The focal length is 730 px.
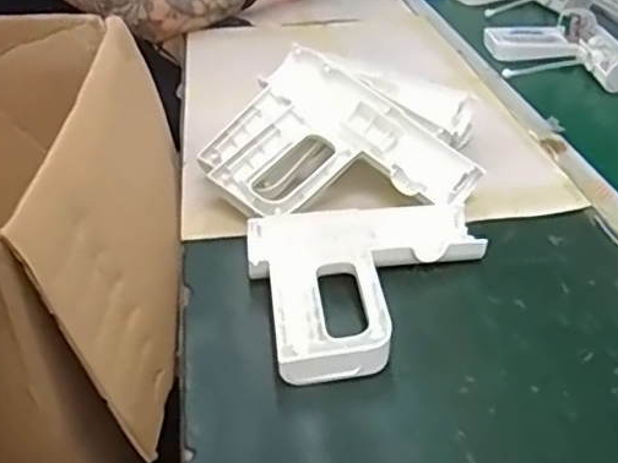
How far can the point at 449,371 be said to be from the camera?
1.773 ft

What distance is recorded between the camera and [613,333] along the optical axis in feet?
1.885

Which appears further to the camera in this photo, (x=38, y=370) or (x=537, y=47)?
(x=537, y=47)

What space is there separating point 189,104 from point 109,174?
1.315 feet

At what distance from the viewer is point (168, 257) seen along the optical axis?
0.631m

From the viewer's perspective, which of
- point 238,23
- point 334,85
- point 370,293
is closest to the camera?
point 370,293

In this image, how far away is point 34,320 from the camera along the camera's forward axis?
453 millimetres

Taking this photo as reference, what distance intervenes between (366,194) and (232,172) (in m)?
0.133

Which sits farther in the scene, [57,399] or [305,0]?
[305,0]

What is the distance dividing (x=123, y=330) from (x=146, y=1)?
76.8cm

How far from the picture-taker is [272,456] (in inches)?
18.63

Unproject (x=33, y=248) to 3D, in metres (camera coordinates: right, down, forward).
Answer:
(-0.163, 0.010, 0.434)

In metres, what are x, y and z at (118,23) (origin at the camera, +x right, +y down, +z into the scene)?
(-0.195, -0.212, 0.735)

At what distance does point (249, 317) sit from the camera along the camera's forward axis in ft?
1.921

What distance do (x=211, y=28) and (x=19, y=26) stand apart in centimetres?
48.0

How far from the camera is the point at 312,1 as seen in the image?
4.437 feet

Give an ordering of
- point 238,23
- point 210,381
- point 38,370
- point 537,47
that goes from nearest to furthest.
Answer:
point 38,370, point 210,381, point 537,47, point 238,23

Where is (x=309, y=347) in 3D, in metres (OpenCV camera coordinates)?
(0.001, 0.082, 0.525)

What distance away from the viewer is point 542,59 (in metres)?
1.076

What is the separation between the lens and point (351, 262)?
0.611m

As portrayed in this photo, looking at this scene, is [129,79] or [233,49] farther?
[233,49]

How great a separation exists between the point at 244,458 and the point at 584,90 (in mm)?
802

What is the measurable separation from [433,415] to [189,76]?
2.243 ft
